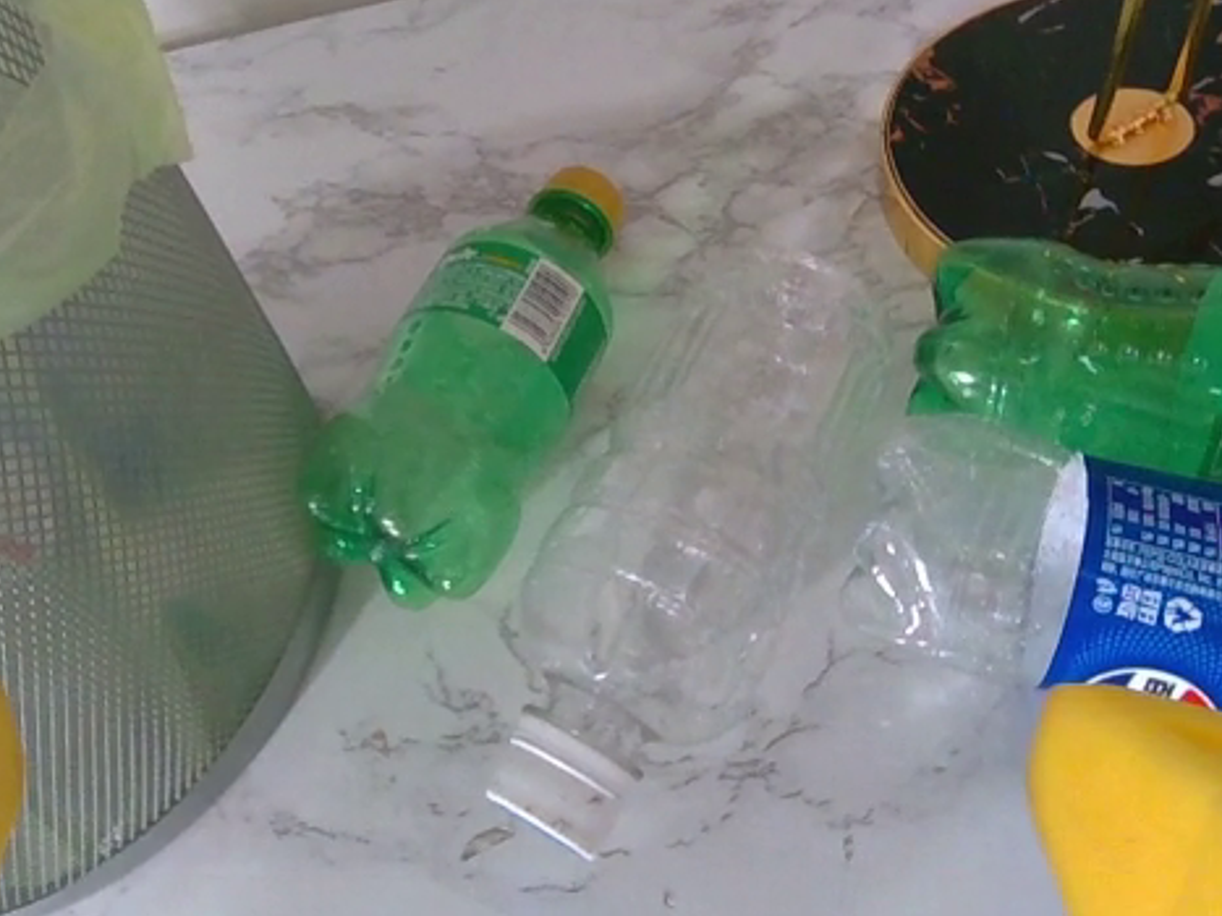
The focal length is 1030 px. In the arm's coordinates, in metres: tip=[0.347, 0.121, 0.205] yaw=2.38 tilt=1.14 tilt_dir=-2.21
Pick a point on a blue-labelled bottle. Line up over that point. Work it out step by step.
Blue-labelled bottle: pixel (1147, 579)
Where the gripper would land: below the picture
Gap right in the picture ≈ 0.101 m
Gap up in the picture ≈ 0.068 m
Picture right, in the arm's axes = (cos(yaw), sin(yaw)) = (cos(2.38), sin(2.38)) = (-0.724, 0.690)
Picture up, in the arm's axes = (-sin(yaw), cos(yaw)) = (-0.690, -0.724)
Move = gap right × picture right + gap up × picture up = 0.101 × (-0.724, 0.690) + 0.068 × (-0.690, -0.724) = (-0.120, 0.020) m
Goal = tip + move = (0.347, 0.121) + (-0.120, 0.020) = (0.227, 0.141) m
Distance to move = √((-0.120)² + 0.020²) = 0.122 m
Lined up to begin with (within 0.02 m)? 0.122 ≥ 0.02, so no
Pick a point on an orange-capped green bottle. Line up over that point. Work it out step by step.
Orange-capped green bottle: pixel (467, 396)
Where the gripper would land: below the picture
Gap right in the picture ≈ -0.052 m
Gap up in the picture ≈ 0.142 m
Picture right, in the arm's axes = (cos(yaw), sin(yaw)) = (cos(2.38), sin(2.38)) = (-0.724, 0.690)
Picture up, in the arm's axes = (-sin(yaw), cos(yaw)) = (-0.690, -0.724)
Move = gap right × picture right + gap up × picture up = -0.052 × (-0.724, 0.690) + 0.142 × (-0.690, -0.724) = (-0.060, -0.139) m
Goal = tip + move = (0.347, 0.121) + (-0.060, -0.139) = (0.287, -0.018) m
Distance to move = √((-0.060)² + (-0.139)²) = 0.151 m
Lined up to begin with (within 0.02 m)? 0.151 ≥ 0.02, so no
